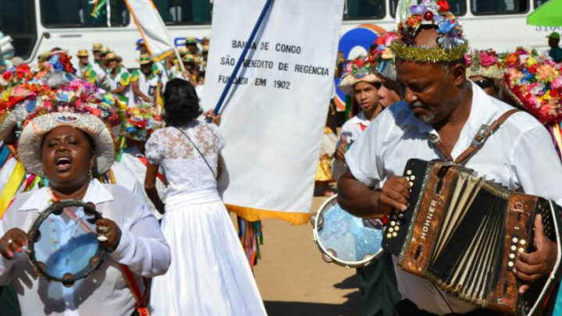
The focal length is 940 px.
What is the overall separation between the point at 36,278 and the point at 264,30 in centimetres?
352

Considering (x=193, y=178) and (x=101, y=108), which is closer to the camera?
(x=101, y=108)

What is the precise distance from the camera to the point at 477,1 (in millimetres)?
17188

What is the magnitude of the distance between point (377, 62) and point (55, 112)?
3.38 metres

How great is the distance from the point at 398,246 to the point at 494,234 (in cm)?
35

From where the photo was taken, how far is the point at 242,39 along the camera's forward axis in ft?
22.6

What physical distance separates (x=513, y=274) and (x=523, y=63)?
2.99m

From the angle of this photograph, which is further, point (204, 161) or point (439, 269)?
point (204, 161)

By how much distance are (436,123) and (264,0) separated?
325cm

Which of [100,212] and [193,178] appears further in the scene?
[193,178]

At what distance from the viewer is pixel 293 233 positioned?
436 inches

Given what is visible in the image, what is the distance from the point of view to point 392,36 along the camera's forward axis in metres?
6.76

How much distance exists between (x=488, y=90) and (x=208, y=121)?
2.05 metres

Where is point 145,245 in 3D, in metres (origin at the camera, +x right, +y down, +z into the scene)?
(-0.53, 0.34, 3.70)

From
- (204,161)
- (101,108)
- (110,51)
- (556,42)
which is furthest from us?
(110,51)

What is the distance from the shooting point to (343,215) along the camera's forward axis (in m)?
6.75

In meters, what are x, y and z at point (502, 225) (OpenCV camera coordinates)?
(0.81, 0.24, 3.42)

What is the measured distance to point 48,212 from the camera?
3422 millimetres

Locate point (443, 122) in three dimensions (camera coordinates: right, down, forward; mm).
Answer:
(651, -144, 3746)

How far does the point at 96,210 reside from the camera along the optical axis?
3.50 meters

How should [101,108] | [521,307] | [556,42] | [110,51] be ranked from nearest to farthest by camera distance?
[521,307] → [101,108] → [556,42] → [110,51]

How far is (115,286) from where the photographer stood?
3.76 meters

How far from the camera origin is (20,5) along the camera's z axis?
16562 mm
